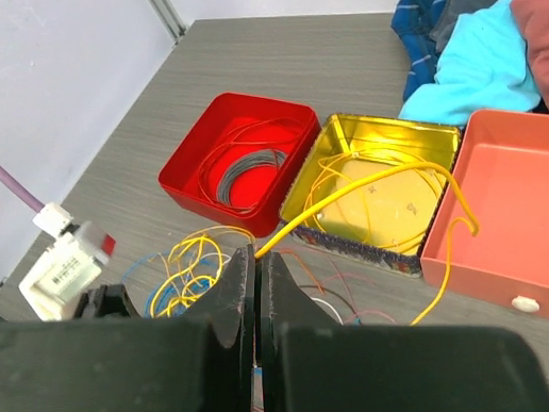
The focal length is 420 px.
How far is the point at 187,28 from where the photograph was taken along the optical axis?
0.950 m

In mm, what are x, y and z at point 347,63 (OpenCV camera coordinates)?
(116, -228, 670)

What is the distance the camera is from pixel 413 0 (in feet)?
1.983

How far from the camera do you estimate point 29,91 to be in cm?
72.3

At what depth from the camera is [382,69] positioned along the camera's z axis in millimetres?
635

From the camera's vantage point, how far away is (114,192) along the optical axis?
0.705 metres

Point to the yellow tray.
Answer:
[352, 237]

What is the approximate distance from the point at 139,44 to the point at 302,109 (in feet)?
1.645

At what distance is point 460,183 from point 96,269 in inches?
15.48

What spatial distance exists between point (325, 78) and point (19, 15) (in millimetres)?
518

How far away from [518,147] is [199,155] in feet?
1.424

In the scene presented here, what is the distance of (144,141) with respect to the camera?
753 millimetres

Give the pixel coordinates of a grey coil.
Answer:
(246,165)

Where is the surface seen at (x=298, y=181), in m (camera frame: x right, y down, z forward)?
(0.029, -0.030, 0.515)

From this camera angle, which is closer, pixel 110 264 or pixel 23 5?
pixel 110 264

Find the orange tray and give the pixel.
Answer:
(522, 276)

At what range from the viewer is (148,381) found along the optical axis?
3.9 cm

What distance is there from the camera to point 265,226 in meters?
0.532

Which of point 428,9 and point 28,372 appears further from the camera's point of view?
point 428,9

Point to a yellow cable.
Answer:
(384, 174)
